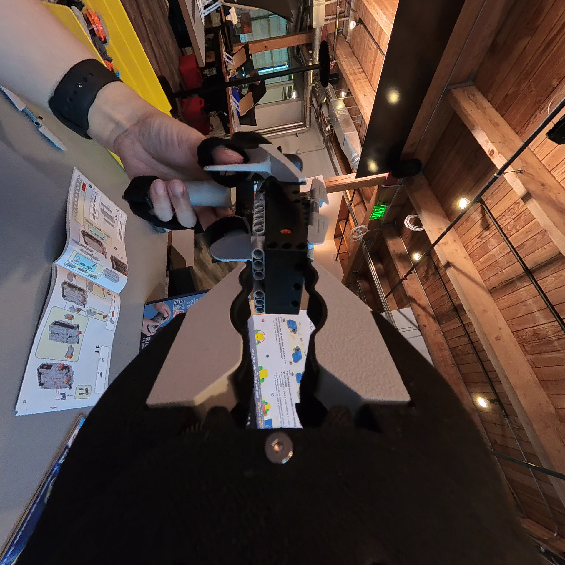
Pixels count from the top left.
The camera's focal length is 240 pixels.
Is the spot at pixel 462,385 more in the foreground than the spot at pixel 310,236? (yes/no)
no
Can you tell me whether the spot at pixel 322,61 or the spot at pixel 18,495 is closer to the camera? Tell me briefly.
The spot at pixel 18,495 sits closer.
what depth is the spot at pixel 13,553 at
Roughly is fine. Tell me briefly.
The spot at pixel 13,553 sits about 9 inches away.
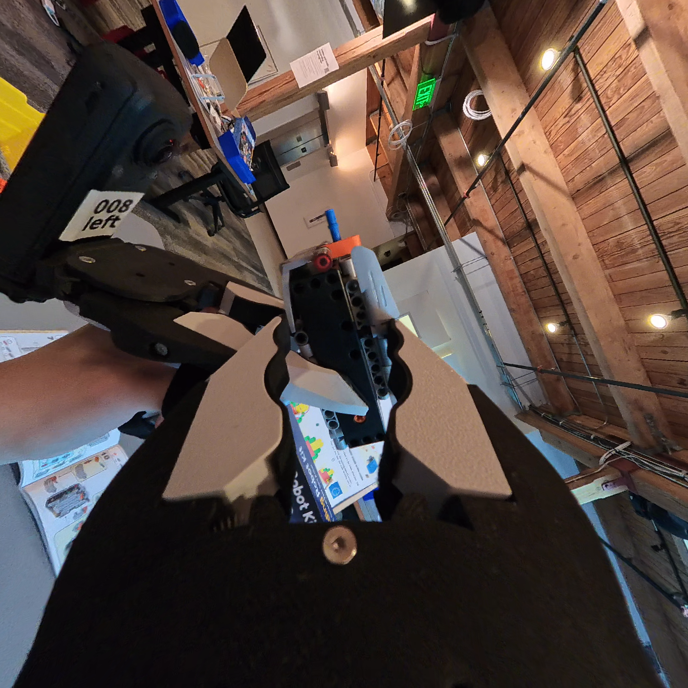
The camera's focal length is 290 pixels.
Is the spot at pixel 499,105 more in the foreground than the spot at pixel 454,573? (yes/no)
no
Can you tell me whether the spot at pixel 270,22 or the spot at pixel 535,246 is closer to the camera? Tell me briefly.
The spot at pixel 535,246 sits closer.
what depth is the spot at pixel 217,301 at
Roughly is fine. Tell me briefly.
The spot at pixel 217,301 sits about 7 inches away.
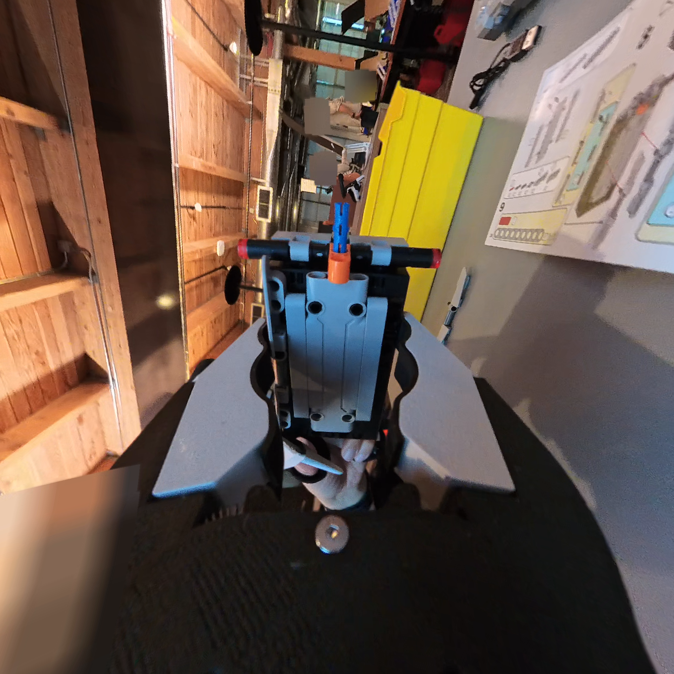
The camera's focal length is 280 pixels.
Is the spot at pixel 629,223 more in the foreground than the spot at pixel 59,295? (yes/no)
yes
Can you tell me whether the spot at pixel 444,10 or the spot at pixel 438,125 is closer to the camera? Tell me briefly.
The spot at pixel 438,125 sits closer.
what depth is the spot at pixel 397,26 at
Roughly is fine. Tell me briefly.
The spot at pixel 397,26 sits about 98 inches away.
